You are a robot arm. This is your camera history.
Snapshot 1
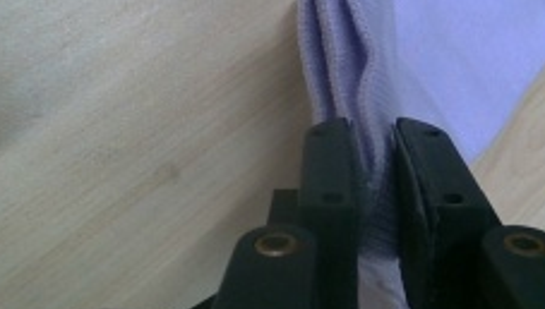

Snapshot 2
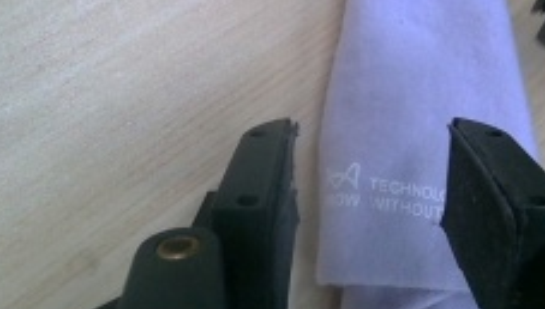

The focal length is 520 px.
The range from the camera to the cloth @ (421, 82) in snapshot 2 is 0.128 meters.
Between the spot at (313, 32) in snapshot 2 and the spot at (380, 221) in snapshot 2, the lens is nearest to the spot at (380, 221) in snapshot 2.
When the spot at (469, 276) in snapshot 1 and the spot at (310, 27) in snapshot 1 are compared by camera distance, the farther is the spot at (310, 27) in snapshot 1.
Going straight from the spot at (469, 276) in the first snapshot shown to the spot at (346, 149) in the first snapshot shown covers 0.030 meters.
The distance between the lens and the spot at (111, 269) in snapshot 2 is 0.121 meters.
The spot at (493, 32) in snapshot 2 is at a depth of 0.132 meters.
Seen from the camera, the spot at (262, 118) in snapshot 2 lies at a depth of 0.137 meters.
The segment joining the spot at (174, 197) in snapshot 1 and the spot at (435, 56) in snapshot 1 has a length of 0.096 meters.
